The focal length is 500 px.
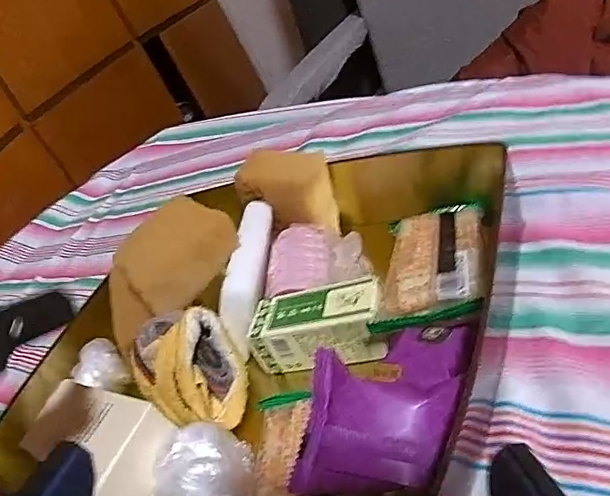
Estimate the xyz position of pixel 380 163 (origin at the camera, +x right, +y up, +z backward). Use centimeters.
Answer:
(4.8, 5.4, -31.2)

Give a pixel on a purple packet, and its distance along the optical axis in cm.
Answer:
[381, 424], 16.0 cm

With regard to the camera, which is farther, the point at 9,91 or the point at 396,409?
the point at 9,91

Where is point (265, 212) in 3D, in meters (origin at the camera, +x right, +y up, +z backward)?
(-0.025, 0.023, -0.315)

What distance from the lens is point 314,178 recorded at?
31.0 cm

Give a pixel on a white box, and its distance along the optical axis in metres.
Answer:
(125, 440), 0.189 metres

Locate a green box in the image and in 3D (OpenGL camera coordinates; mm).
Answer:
[316,320], at (6, -36, -243)

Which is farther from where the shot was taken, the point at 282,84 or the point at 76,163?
the point at 76,163

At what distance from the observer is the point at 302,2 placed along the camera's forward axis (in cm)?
110.4

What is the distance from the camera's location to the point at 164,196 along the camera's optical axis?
1.926ft

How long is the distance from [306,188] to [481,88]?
0.24 metres

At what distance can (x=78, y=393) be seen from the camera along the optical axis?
23.6 centimetres

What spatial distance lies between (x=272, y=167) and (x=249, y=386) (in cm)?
14.3

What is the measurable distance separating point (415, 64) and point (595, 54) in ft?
1.77

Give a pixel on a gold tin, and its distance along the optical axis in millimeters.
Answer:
[486, 174], 279 millimeters

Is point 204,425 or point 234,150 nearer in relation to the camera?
point 204,425

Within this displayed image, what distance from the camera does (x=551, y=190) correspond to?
0.943ft

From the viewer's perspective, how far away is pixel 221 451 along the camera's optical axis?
0.626 ft

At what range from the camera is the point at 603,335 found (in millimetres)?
196

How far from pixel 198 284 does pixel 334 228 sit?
3.98 inches

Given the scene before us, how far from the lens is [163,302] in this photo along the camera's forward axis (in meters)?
0.27
